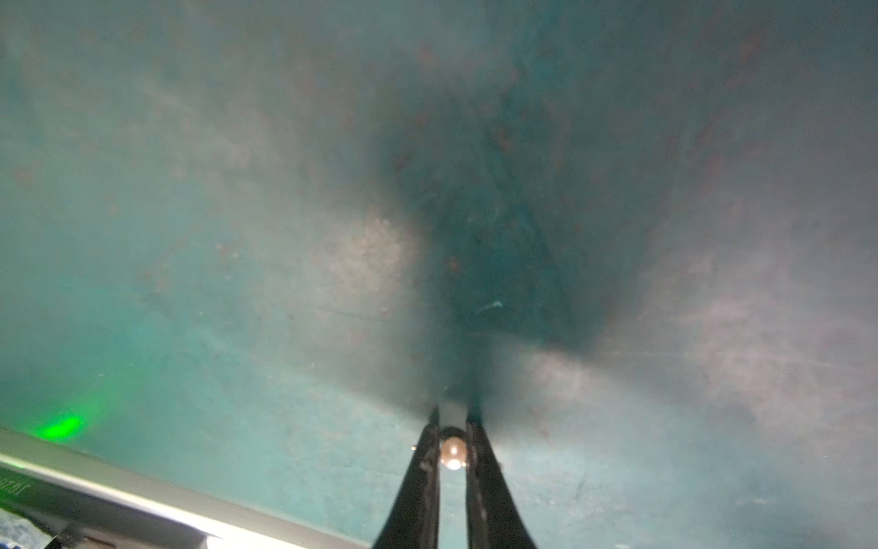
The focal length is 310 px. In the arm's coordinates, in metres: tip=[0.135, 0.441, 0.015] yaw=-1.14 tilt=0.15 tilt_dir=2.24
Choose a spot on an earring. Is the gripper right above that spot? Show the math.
Earring: pixel (451, 451)
Going straight down, the gripper lands at: (445, 445)
Gap right in the image ≈ 0.003 m
Gap up in the image ≈ 0.002 m
Image right, in the arm's axes = (cos(yaw), sin(yaw)) = (cos(-1.14), sin(-1.14)) = (0.418, -0.909)
Image up, in the arm's axes = (-sin(yaw), cos(yaw)) = (0.909, 0.418)
Move = gap right × image right + gap up × image up = 0.003 × (0.418, -0.909) + 0.002 × (0.909, 0.418) = (0.003, -0.002) m
New position = tip + move = (0.135, 0.441) + (0.003, -0.002) = (0.138, 0.439) m
Length of the move = √(0.003² + (-0.002)²) = 0.004 m
Lined up (within 0.02 m)? 0.004 < 0.02, so yes
